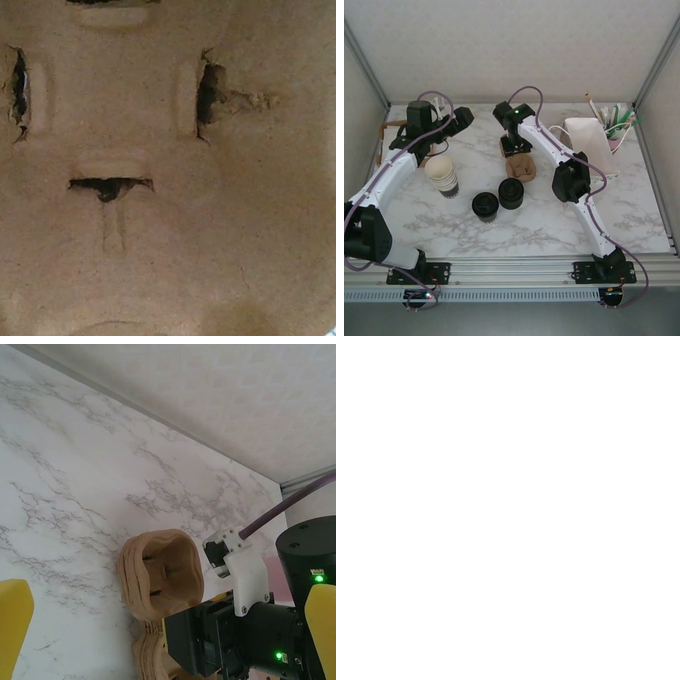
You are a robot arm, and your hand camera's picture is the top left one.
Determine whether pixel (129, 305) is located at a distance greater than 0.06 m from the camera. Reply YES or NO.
YES

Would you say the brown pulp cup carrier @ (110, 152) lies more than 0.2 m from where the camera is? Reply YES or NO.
NO

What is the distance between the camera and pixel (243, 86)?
0.103 m

